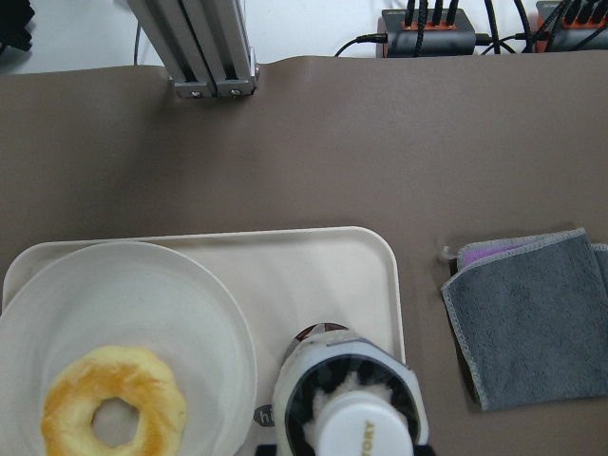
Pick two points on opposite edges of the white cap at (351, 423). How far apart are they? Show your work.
Physical size ≈ 3.3 cm
Endpoints: (315, 423), (406, 423)
Size in pixels = 406 - 315 = 91 px
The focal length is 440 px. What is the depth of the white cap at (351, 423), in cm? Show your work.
Depth = focal length · physical size / size in pixels = 440 · 3.3 / 91 = 16.0 cm
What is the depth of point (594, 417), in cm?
33.7
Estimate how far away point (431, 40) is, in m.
0.45
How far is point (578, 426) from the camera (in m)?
0.34
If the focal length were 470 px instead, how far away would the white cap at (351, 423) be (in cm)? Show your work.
Depth = focal length · physical size / size in pixels = 470 · 3.3 / 91 = 17.0 cm
